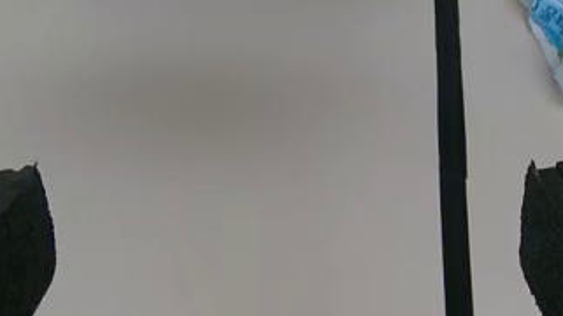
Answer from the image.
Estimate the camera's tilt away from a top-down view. 24 degrees
